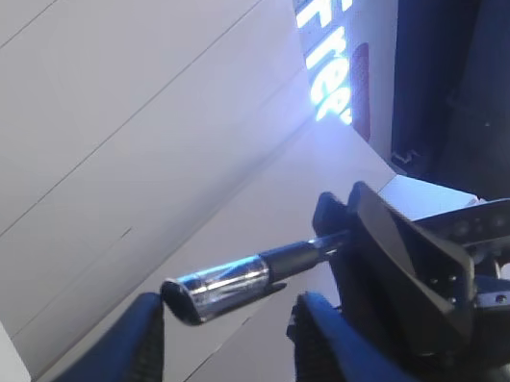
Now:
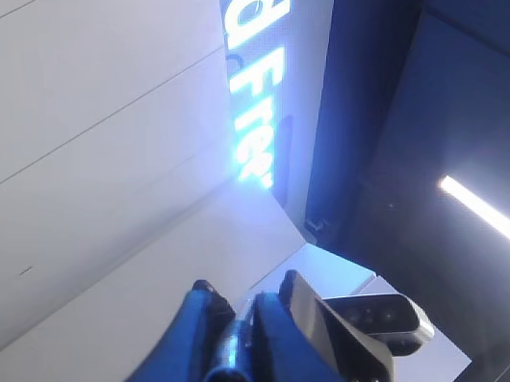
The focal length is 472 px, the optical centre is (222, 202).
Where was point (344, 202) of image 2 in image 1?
[434, 128]
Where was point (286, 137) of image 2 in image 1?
[363, 66]
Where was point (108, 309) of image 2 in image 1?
[204, 261]
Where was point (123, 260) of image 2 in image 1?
[212, 213]
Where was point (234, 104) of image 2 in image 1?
[303, 39]
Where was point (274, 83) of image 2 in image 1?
[344, 9]
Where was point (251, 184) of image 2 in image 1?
[330, 121]
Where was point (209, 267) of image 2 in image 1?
[296, 212]
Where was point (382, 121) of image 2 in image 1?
[470, 32]
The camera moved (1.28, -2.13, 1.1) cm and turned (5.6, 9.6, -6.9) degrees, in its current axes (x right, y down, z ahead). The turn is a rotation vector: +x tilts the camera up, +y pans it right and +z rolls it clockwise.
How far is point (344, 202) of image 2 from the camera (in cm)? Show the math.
In image 1: (434, 128)
Lens distortion: small
With the camera's turn undone = (434, 128) rotated by (-5.6, -9.6, 6.9) degrees = (348, 197)
Parallax in y = 197 - 202 = -5 px, too small to triangulate
Depth by eye: about 224.7 cm
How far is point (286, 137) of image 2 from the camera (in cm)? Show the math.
In image 1: (363, 66)
Lens distortion: small
With the camera's turn undone = (363, 66) rotated by (-5.6, -9.6, 6.9) degrees = (290, 131)
Parallax in y = 131 - 137 = -6 px, too small to triangulate
Depth by eye: about 178.4 cm
